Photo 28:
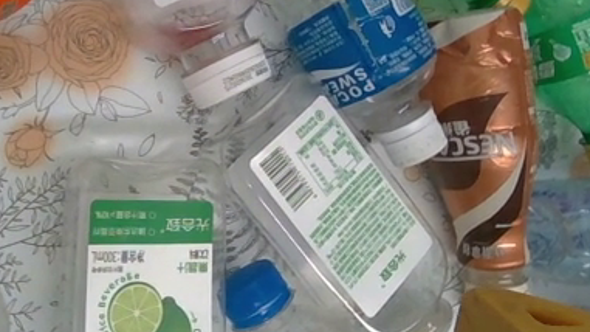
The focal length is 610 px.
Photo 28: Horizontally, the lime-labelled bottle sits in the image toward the right.
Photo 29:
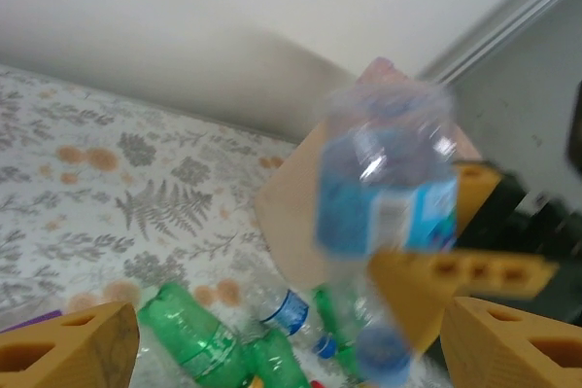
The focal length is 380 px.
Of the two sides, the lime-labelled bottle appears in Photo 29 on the left.
